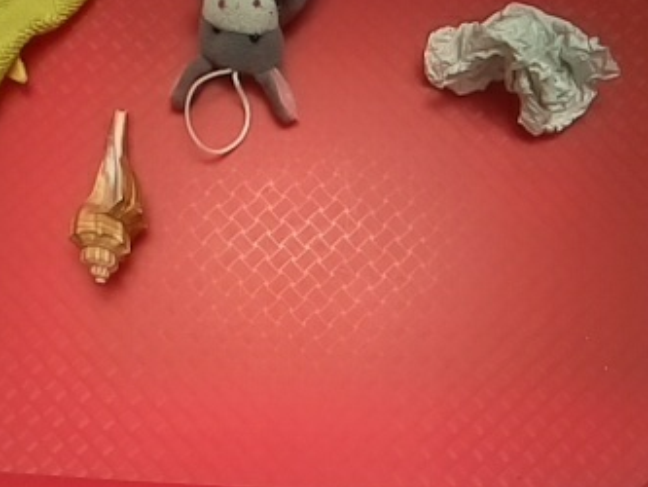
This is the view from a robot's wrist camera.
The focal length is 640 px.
Input: distance camera the point at column 10, row 365
Roughly is fine.
Output: 27 cm
Input: What's the camera depth reading for the rectangular red plastic tray @ column 431, row 423? Roughly is fine.
Output: 27 cm
Input: Let me know whether the golden-brown spiral seashell @ column 109, row 205 is farther from the camera than 38 cm. True or false?
Output: false
Input: camera to the point at column 106, row 384 distance pls
Roughly is fine.
Output: 27 cm
Input: what is distance of the point at column 322, row 347 to the camera
Roughly is fine.
Output: 28 cm
Input: the point at column 234, row 337 further than 20 cm from cam
True or false?
Output: true
Input: From this vantage point, how far off is the point at column 551, row 180? Roughly is fine.
Output: 30 cm
Input: Looking at this photo, what's the depth of the point at column 267, row 308? Roughly is fine.
Output: 28 cm
